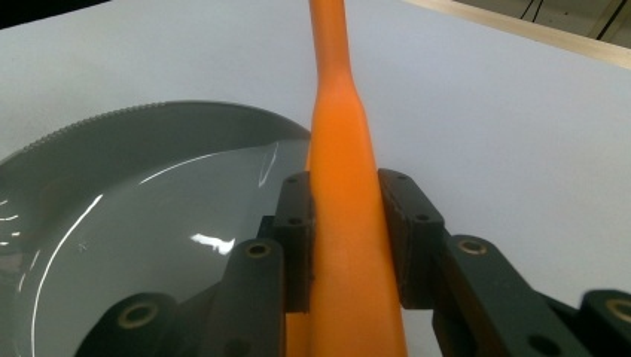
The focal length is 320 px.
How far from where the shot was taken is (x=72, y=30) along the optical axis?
1.027 ft

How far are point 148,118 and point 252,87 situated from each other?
0.305 feet

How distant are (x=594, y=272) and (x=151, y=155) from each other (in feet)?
0.775

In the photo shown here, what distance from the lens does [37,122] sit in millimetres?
222

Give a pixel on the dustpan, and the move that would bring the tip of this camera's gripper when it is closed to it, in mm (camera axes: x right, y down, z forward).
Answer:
(149, 216), offset (-96, 14, 58)

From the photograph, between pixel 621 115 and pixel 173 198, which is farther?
pixel 621 115

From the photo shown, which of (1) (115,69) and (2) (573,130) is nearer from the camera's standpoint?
(2) (573,130)

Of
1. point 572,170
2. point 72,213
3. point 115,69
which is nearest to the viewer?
point 72,213

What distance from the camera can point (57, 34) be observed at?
0.307 metres

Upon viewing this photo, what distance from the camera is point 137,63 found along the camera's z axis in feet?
0.898

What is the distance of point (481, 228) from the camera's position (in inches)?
6.59

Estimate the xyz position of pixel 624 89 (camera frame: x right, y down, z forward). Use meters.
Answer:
(0.241, -0.068, 0.251)

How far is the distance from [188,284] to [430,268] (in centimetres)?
11.3

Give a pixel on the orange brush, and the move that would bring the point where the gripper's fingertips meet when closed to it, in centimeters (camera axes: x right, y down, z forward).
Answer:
(343,171), offset (0.0, -0.8, -0.6)

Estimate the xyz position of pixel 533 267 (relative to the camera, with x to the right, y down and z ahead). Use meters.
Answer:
(0.104, 0.043, 0.153)

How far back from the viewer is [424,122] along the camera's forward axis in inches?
8.82

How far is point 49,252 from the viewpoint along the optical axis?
0.511 feet

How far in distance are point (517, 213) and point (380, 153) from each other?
8.2 cm

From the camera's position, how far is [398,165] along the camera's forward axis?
0.197 m
